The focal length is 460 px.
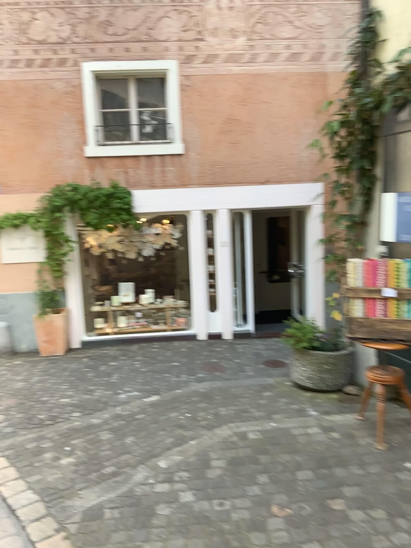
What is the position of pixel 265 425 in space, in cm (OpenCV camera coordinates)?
(45, 117, 347)

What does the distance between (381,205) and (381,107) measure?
0.88 meters

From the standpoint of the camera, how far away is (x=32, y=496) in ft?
9.08

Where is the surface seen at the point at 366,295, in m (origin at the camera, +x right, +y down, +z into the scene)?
(1.06, 0.15, 3.05)

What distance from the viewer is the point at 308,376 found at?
4.57m

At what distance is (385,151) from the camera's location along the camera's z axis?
4.14m

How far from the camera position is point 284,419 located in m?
3.65

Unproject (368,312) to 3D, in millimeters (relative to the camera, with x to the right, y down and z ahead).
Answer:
(1074, 266, 3039)

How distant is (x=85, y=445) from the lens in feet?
11.4

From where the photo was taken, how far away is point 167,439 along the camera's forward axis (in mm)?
3449

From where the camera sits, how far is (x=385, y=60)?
4.10 m

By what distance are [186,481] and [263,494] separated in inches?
18.6

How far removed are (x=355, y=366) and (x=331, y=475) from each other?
1.86 meters

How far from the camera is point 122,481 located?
9.30 ft

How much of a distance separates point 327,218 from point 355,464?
278 cm

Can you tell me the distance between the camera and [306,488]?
2617 millimetres

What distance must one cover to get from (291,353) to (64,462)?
2453 millimetres
